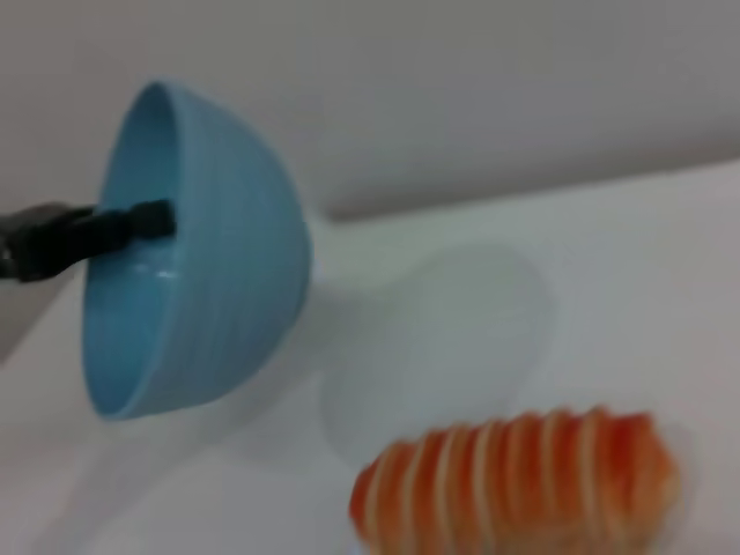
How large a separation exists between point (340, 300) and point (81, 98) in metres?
0.267

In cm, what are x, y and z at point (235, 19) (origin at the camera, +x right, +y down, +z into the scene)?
(-8.9, -16.3, 44.1)

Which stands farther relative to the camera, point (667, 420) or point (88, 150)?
point (88, 150)

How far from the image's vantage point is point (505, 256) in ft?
1.433

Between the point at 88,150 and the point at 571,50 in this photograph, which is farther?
the point at 88,150

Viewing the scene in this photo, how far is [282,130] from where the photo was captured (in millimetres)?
509

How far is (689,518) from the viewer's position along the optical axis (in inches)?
10.94

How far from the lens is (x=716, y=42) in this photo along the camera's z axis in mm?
362

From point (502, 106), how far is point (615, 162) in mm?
79

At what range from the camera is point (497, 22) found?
0.387m

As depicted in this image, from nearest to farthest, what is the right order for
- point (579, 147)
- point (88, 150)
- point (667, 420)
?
point (667, 420), point (579, 147), point (88, 150)

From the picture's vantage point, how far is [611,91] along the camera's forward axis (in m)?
0.402

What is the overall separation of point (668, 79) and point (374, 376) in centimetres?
23.5

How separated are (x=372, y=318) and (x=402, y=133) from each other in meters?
0.126

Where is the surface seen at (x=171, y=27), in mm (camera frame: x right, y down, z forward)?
(-136, -167, 467)

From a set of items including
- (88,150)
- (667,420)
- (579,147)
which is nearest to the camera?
(667,420)

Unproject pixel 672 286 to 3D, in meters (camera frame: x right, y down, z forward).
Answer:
(0.149, 0.004, 0.357)

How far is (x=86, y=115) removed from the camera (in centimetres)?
57.1

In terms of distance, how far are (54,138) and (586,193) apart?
0.452 metres

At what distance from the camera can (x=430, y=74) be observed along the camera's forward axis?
1.405 ft

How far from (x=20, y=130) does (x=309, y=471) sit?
428 mm

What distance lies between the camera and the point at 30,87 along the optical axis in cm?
56.5

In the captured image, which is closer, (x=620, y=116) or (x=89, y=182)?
(x=620, y=116)
